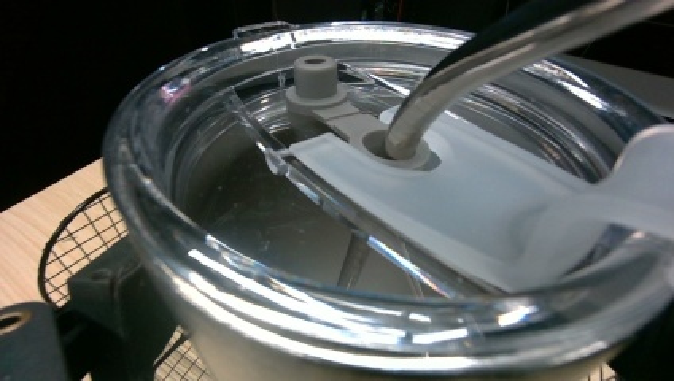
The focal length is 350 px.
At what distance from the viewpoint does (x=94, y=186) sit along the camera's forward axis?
0.470m

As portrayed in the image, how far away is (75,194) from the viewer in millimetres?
459

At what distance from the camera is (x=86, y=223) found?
0.425m

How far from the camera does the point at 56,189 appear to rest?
465 millimetres

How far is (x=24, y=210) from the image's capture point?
43.7cm

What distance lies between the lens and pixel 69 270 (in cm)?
37.3

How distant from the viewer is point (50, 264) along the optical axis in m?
0.380
